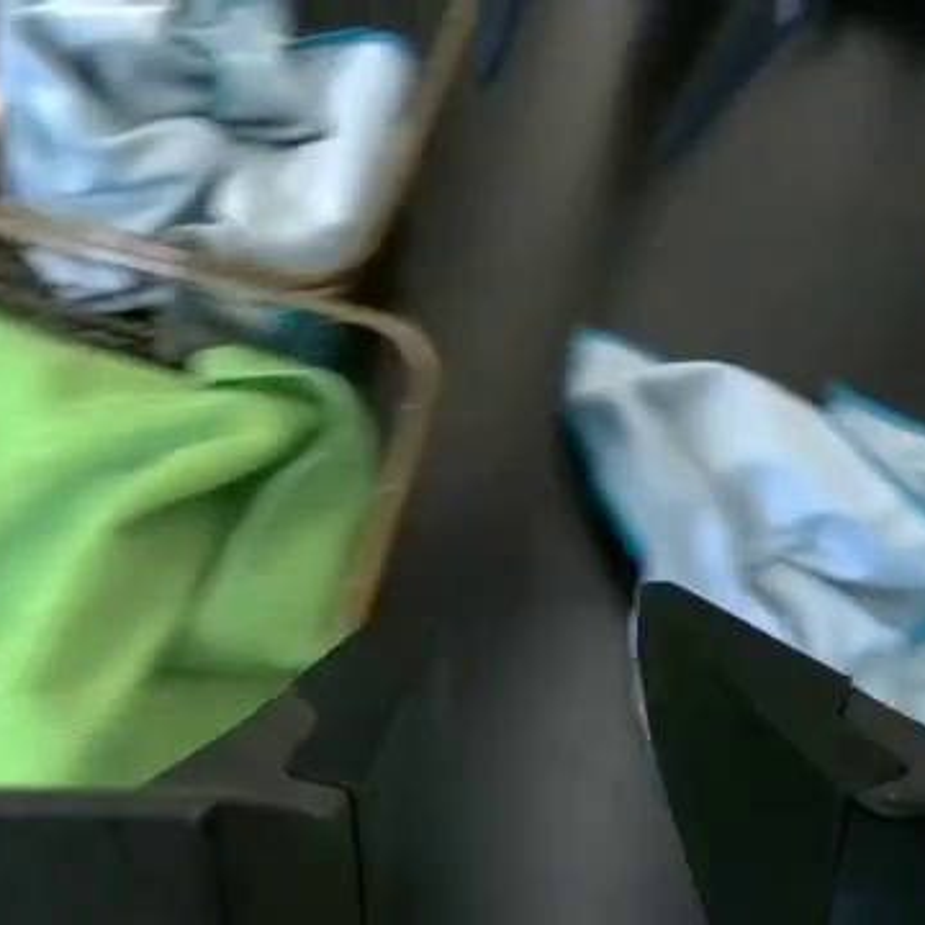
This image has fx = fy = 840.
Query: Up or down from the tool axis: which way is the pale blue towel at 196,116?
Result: up
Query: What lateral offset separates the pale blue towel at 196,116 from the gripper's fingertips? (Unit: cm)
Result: left: 13.3 cm
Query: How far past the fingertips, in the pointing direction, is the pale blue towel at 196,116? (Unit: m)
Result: 0.304 m
